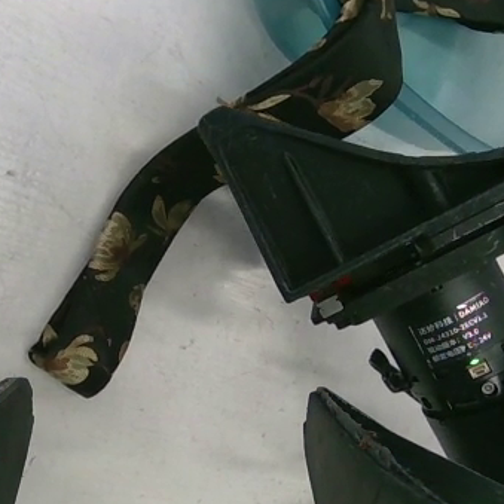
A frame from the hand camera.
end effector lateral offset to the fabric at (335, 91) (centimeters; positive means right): +6.4
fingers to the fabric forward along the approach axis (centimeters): 14.4
